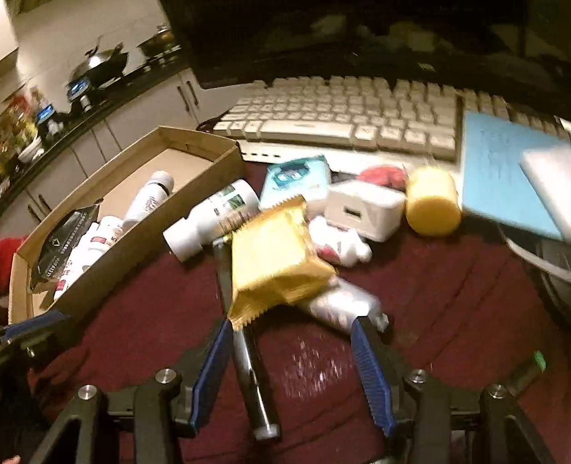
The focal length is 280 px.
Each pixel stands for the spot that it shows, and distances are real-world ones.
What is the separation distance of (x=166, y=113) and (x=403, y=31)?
3.477ft

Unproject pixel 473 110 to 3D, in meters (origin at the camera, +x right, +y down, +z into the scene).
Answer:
(0.196, -0.131, 0.227)

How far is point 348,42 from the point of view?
0.899 ft

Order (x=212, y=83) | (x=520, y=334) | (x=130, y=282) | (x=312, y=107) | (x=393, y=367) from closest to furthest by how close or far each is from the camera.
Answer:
(x=393, y=367)
(x=520, y=334)
(x=130, y=282)
(x=312, y=107)
(x=212, y=83)

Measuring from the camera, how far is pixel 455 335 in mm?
132

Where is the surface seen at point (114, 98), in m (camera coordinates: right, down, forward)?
(-0.662, -0.527, 0.855)

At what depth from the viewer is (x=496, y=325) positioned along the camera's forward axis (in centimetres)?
12.6

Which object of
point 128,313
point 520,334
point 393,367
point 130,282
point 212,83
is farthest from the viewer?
point 212,83

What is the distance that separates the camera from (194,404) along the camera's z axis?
0.07 metres

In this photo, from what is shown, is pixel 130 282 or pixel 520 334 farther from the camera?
pixel 130 282

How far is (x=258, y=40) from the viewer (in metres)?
0.32

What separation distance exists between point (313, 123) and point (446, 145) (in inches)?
5.33

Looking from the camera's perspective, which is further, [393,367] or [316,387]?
[316,387]

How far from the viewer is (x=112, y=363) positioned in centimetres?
16.4

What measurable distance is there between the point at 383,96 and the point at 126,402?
334 millimetres

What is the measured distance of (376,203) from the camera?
16.3 centimetres

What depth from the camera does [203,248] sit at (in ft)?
0.71

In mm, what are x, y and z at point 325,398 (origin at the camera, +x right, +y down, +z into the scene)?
(20, 86, 127)

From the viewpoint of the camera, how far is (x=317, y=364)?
142 millimetres

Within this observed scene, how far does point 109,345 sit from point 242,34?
396 millimetres

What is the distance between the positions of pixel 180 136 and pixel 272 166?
173 millimetres

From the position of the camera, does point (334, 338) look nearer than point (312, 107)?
Yes

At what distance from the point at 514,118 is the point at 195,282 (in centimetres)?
34.7
